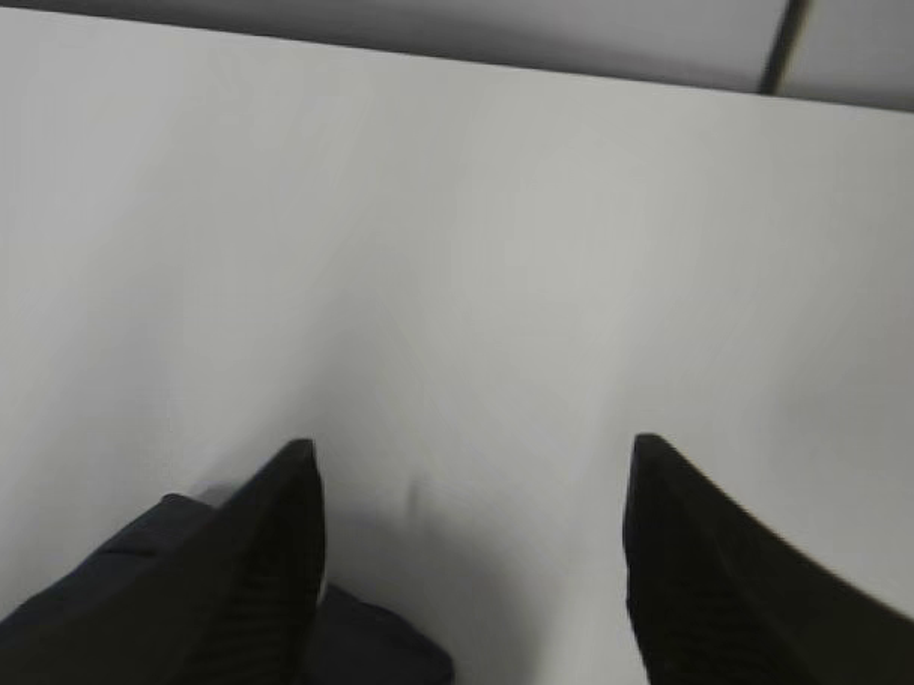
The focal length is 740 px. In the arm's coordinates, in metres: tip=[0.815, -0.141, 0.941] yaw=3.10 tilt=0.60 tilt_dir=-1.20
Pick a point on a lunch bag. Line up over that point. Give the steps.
Lunch bag: pixel (382, 661)
Where the gripper would land: (573, 450)
Gap right in the image ≈ -0.059 m
Gap up in the image ≈ -0.067 m
Image right, in the arm's axes = (cos(yaw), sin(yaw)) = (cos(3.10), sin(3.10)) = (-0.999, 0.042)
Image up, in the arm's axes = (-sin(yaw), cos(yaw)) = (-0.042, -0.999)
Move = gap right × image right + gap up × image up = -0.059 × (-0.999, 0.042) + (-0.067) × (-0.042, -0.999) = (0.062, 0.064) m
New position = tip + move = (0.815, -0.141) + (0.062, 0.064) = (0.877, -0.077) m
Length of the move = √(0.062² + 0.064²) = 0.089 m
Lined up before moving (within 0.02 m)? 0.089 ≥ 0.02, so no
